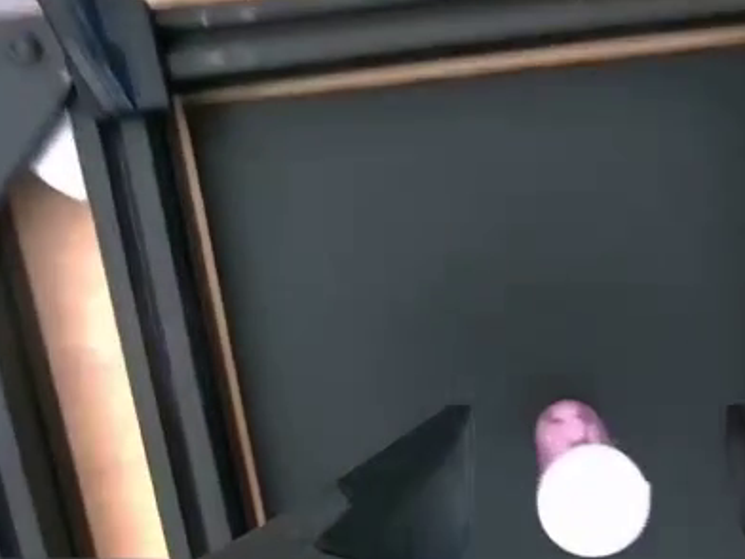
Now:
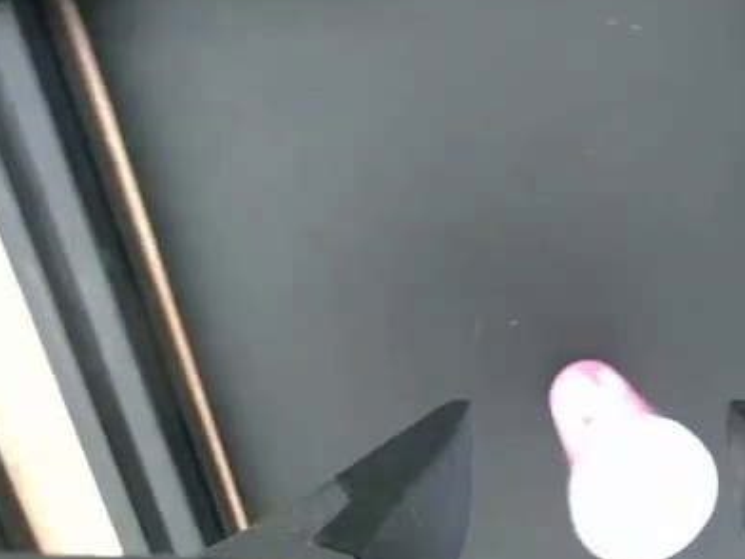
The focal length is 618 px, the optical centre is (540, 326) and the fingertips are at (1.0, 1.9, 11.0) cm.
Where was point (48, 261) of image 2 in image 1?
[143, 312]
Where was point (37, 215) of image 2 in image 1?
[140, 278]
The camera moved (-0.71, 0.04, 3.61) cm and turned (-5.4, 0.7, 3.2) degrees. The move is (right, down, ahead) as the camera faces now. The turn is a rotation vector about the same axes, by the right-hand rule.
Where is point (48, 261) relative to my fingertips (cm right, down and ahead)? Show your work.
In image 1: (143, 312)
Lens distortion: small
Corrected for the turn = (143, 312) rotated by (5.4, -0.7, -3.2) degrees = (128, 276)
Parallax in x = 128 - 48 = 80 px
Pixels from centre = 128 - 540 = -412 px
Depth = (focal length * move right - pixels from centre * move ahead) / parallax = (618 * (-0.71) - (-412) * 3.61) / 80 = (-438.78 - (-1487.32)) / 80 = 1048.54 / 80 = 13.1 cm
Right of the camera ~ -10.6 cm
Down from the camera ~ -1.4 cm
From the fingertips = (right, down, depth) - fingertips = (-10.6, -1.4, 13.1) - (1.0, 1.9, 11.0) = (-11.6, -3.3, 2.1) cm
Is that point where the fingertips would close? no
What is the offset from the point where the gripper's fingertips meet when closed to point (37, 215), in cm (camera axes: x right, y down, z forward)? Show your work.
In image 1: (140, 278)
Lens distortion: small
Corrected for the turn = (140, 278) rotated by (5.4, -0.7, -3.2) degrees = (121, 241)
Parallax in x = 121 - 37 = 84 px
Pixels from centre = 121 - 540 = -419 px
Depth = (focal length * move right - pixels from centre * move ahead) / parallax = (618 * (-0.71) - (-419) * 3.61) / 84 = (-438.78 - (-1512.59)) / 84 = 1073.81 / 84 = 12.8 cm
Right of the camera ~ -10.6 cm
Down from the camera ~ -2.3 cm
From the fingertips = (right, down, depth) - fingertips = (-10.6, -2.3, 12.8) - (1.0, 1.9, 11.0) = (-11.6, -4.2, 1.8) cm
Is that point where the fingertips would close? no
